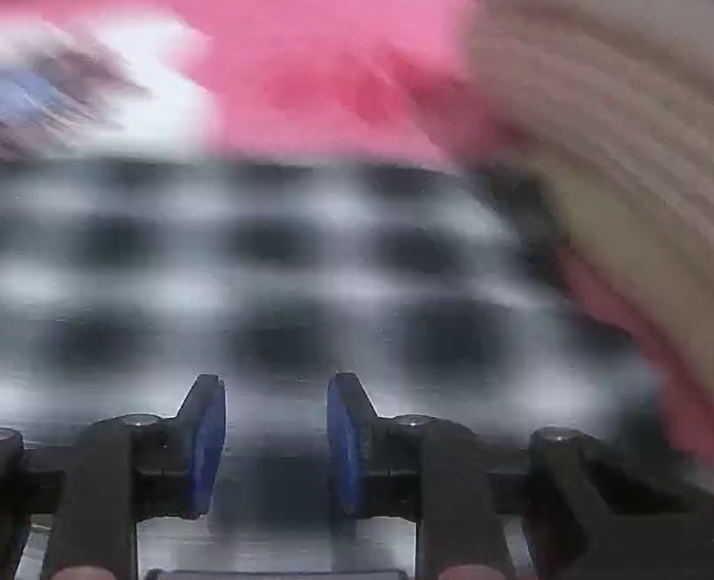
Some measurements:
Prompt: So which is further, the spot at 529,276 or the spot at 352,34?
Response: The spot at 352,34.

Prompt: Which lies at the greater depth: the spot at 264,388 or the spot at 368,53?
Response: The spot at 368,53.

Prompt: How far from the camera would you say the spot at 141,265 is in centimetres?
Response: 22.6 cm.

Prompt: What's the range from the camera to the spot at 515,240 in centimetres?
Response: 26.3 cm.

Prompt: Give me the depth of the spot at 299,371. I need it in centimetres.
Response: 20.3 cm.

